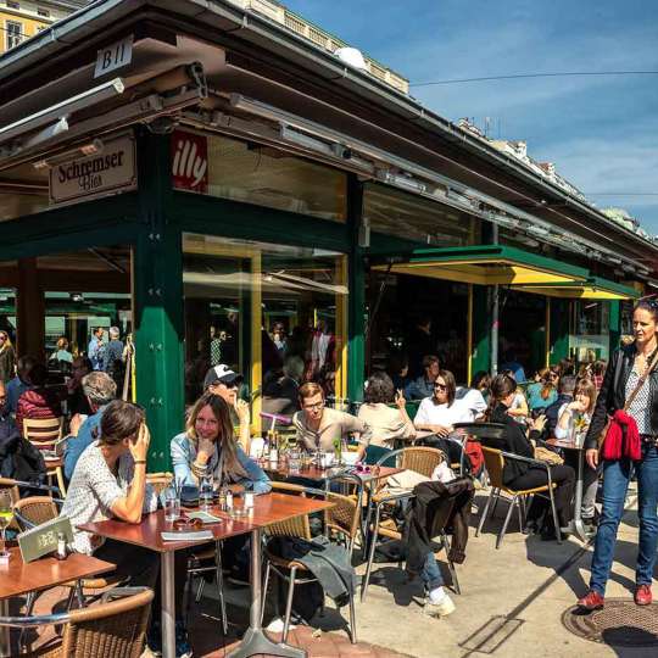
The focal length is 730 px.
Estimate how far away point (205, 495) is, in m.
4.02
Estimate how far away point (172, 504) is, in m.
3.85
